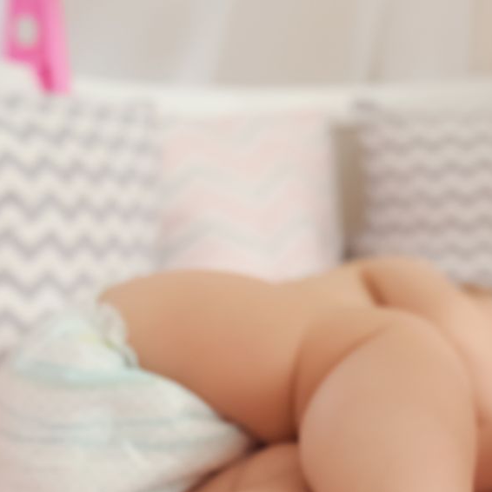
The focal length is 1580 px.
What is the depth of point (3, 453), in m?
0.94
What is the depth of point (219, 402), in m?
0.94
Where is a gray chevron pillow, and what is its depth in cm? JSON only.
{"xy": [5, 216], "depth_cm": 141.5}
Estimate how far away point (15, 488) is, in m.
0.93
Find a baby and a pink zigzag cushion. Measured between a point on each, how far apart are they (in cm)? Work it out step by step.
Baby: pixel (303, 477), depth ≈ 88.7 cm
Pink zigzag cushion: pixel (249, 196), depth ≈ 170.9 cm
Difference across the image ≈ 25.2 cm
Depth difference = 170.9 - 88.7 = 82.2 cm
Straight-line distance = √(difference across the image² + depth difference²) = √(25.2² + 82.2²) = 86.0 cm
